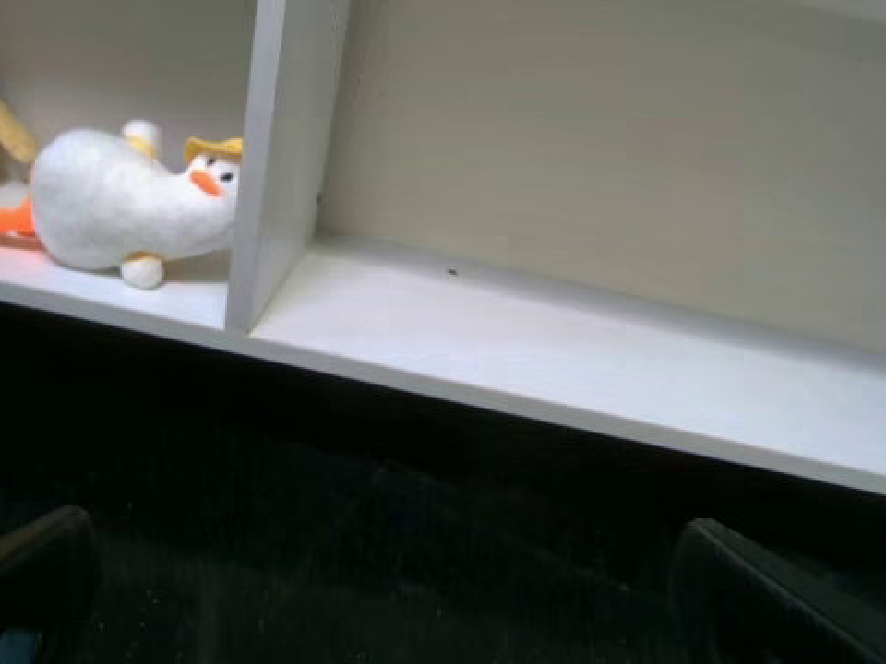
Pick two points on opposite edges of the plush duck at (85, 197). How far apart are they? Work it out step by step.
True size: about 7.5 cm
Edges: (73, 266), (97, 132)
Size in pixels = sqrt((97 - 73)^2 + (266 - 132)^2) = 136 px
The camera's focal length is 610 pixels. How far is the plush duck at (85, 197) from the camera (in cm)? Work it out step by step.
Distance = focal length * true size / size in pixels = 610 * 7.5 / 136 = 33.6 cm
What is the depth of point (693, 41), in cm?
40.0
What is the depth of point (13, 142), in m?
0.423
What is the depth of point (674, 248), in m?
0.463
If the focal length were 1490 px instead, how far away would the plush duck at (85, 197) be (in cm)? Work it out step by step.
Distance = focal length * true size / size in pixels = 1490 * 7.5 / 136 = 82.2 cm
